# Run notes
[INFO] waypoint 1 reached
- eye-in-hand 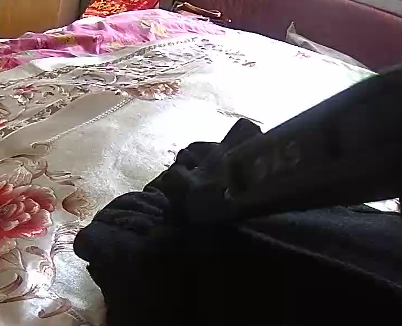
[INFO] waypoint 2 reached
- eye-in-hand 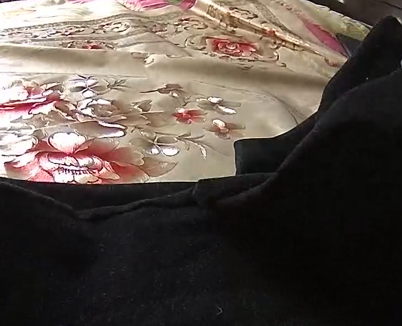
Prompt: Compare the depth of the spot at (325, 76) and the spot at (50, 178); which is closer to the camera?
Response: the spot at (50, 178)

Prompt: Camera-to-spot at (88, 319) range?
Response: 159 mm

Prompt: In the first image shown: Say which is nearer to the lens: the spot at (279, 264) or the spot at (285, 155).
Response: the spot at (285, 155)

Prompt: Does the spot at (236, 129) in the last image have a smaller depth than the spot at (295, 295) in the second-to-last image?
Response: no

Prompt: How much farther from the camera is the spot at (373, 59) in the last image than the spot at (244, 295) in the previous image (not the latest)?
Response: 71 mm

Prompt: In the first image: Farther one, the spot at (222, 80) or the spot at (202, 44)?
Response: the spot at (202, 44)

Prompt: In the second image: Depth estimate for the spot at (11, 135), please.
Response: 336 mm

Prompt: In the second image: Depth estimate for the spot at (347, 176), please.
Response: 182 mm

